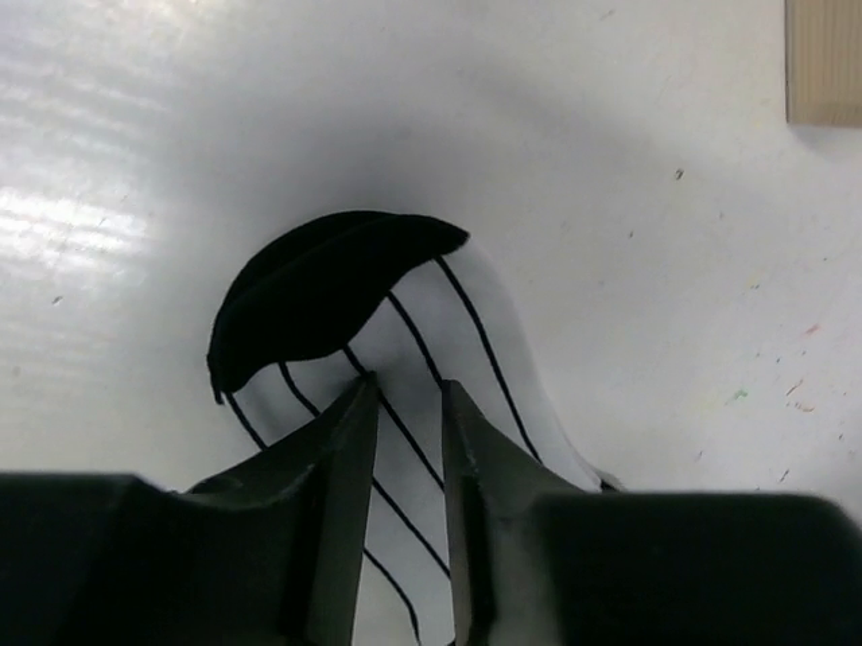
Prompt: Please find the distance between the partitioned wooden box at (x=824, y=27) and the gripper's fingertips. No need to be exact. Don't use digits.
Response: Six inches

